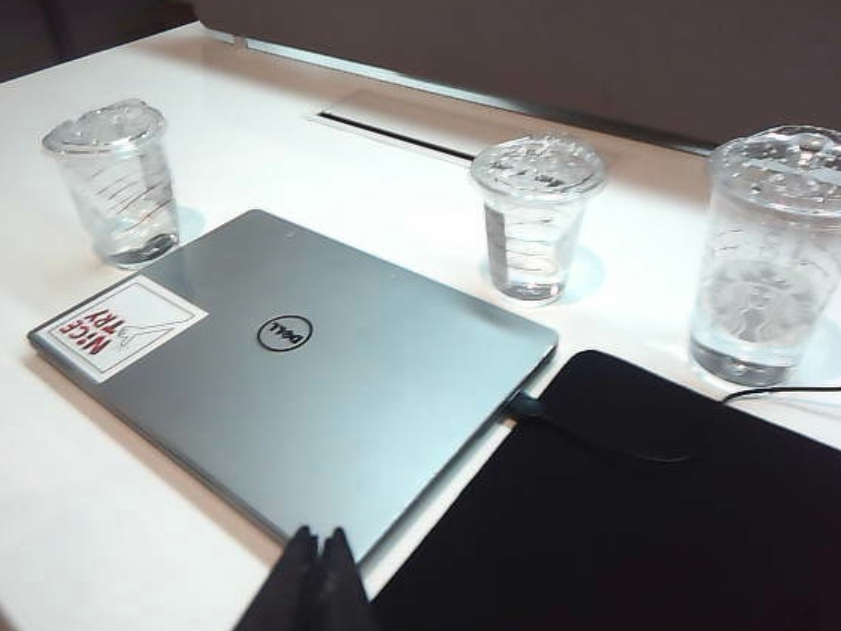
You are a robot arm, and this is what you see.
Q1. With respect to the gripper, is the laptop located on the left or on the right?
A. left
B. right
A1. A.

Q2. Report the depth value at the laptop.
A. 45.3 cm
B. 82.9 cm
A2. A.

